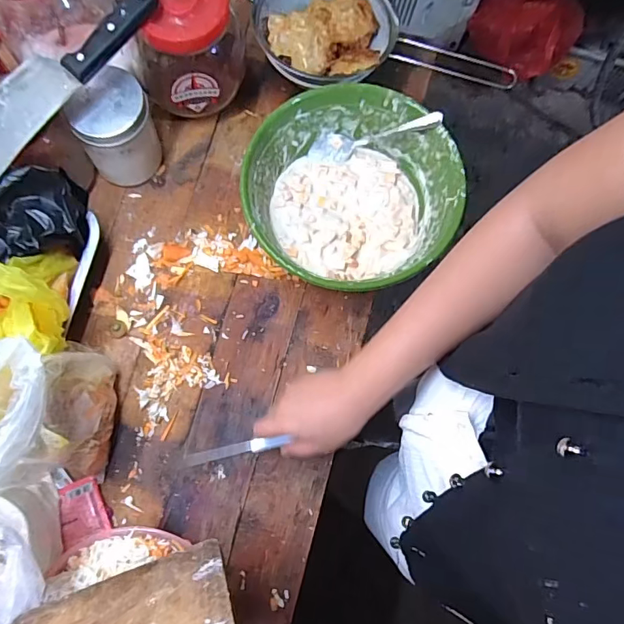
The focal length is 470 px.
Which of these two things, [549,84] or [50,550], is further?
[549,84]

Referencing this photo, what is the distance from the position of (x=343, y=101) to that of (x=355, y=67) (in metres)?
0.044

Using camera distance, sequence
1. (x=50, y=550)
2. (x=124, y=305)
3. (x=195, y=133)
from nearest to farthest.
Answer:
(x=50, y=550)
(x=124, y=305)
(x=195, y=133)

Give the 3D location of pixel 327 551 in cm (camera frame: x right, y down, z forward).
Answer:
(4.2, 63.7, 118.7)

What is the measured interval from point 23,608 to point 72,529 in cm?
12.8

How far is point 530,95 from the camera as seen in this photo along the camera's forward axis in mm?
1670

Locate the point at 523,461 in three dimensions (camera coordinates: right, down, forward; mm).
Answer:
(106, 77, 240)

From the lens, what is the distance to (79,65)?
0.475 meters

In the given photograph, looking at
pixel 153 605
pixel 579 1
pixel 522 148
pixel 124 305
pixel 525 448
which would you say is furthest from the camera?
pixel 522 148

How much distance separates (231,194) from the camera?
2.004ft

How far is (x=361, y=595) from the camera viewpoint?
115.7 centimetres

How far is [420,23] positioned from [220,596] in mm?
1732

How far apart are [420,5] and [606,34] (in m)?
0.522

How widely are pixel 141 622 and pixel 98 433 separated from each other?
0.771 ft

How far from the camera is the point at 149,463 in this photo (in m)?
0.511

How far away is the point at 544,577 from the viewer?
210mm

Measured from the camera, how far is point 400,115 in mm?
582

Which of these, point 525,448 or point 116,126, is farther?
point 116,126

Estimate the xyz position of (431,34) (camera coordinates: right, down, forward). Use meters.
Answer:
(0.367, -0.869, 1.612)

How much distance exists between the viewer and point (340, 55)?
2.012 feet

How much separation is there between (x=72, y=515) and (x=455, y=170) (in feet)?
1.896

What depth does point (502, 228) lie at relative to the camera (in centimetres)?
36.8

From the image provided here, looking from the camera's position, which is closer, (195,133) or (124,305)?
(124,305)
